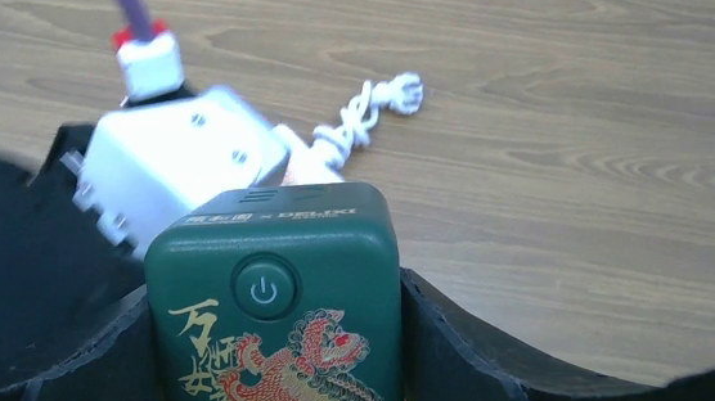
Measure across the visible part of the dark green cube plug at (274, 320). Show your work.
Physical span ≈ 5.3 cm
Endpoints: (156, 325), (399, 316)
Span in the image = √((399 - 156)² + (325 - 316)²) = 243 px
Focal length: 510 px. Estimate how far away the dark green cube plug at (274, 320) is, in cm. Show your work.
Depth = focal length · physical span / span in the image = 510 · 5.3 / 243 = 11.1 cm
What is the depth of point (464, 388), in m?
0.08
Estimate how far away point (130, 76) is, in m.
0.17
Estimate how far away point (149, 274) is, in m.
0.11
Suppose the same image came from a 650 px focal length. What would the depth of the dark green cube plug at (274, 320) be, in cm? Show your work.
Depth = focal length · physical span / span in the image = 650 · 5.3 / 243 = 14.2 cm
